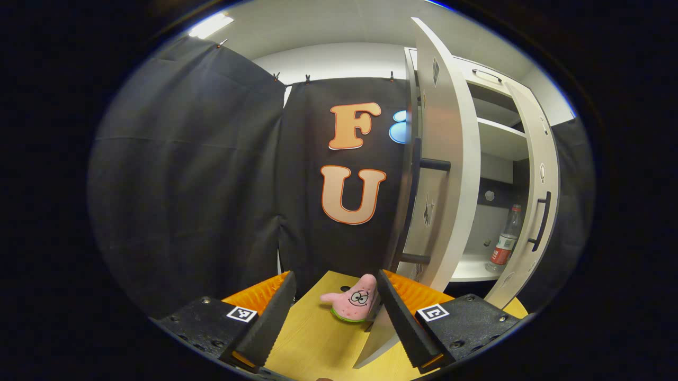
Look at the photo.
1. Taking depth into account, what's the distance between the spot at pixel (348,309) and the spot at pixel (223,235)? No need to be exact.
My estimate is 22 in.
2. Estimate the camera's range to the spot at pixel (280,125). No need to be exact.
Estimated at 33 in.
3. depth check: the spot at pixel (223,235) vs the spot at pixel (313,257), which is farther
The spot at pixel (313,257) sits farther back.
4. How far does the camera sit from the spot at pixel (219,277)? No need to be exact.
I'd say 19 in.
5. How much farther from the camera is the spot at pixel (291,97) than the spot at pixel (348,309)? No need to be exact.
It's 18 in farther away.
6. Estimate, in the real 3D scene, the distance from the spot at pixel (360,212) to the spot at pixel (280,125). No need to be exact.
roughly 27 in
7. Estimate depth: the spot at pixel (360,212). No need to be exact.
Somewhere near 30 in.
